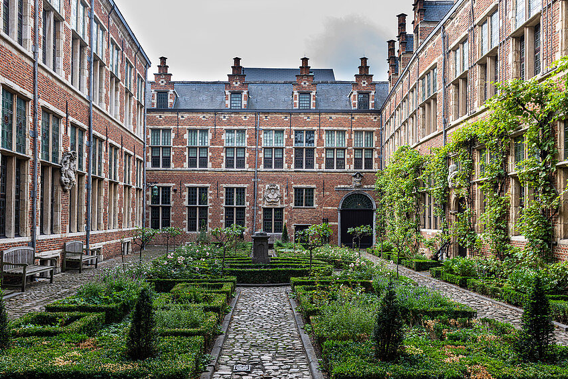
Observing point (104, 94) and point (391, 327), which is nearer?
point (391, 327)

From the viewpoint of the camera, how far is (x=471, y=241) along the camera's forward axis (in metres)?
15.1

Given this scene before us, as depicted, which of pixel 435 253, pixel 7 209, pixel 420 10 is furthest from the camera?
pixel 420 10

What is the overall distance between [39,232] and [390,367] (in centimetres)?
1218

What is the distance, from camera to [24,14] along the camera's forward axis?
40.9 feet

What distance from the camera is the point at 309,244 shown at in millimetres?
15670

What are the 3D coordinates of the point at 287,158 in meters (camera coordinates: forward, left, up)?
(29.59, -0.17, 1.93)

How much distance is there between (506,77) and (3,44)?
1336 centimetres

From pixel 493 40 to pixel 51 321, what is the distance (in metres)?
14.2

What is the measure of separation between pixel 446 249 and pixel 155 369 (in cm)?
1531

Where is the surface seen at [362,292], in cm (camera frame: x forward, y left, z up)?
(1027, -172, -227)

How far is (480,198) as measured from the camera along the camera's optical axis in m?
15.2

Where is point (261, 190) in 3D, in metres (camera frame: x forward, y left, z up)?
(29.24, 1.43, -0.10)

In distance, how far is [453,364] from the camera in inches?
188

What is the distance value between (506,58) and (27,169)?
45.0 feet

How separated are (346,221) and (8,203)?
68.4 feet

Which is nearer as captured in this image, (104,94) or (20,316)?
(20,316)

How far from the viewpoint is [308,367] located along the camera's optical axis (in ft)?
18.6

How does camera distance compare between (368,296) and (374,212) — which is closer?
(368,296)

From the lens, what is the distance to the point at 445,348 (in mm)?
5676

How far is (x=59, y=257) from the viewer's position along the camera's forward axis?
1440cm

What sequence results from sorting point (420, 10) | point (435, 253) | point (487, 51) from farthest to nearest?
point (420, 10)
point (435, 253)
point (487, 51)

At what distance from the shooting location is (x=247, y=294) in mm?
11093
